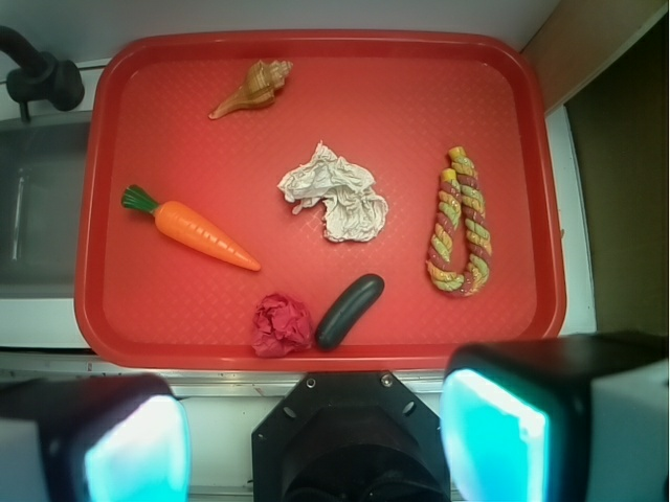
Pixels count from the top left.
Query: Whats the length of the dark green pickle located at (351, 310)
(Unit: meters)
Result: Roughly 0.073 m
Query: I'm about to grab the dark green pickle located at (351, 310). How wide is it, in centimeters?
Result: Roughly 2.3 cm
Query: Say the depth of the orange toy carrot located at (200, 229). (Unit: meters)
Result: Roughly 0.275 m
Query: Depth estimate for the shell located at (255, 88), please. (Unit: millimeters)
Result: Roughly 293 mm
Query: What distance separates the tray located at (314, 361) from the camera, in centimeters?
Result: Roughly 26.3 cm
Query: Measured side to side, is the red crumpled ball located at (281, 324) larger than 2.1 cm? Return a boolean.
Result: True
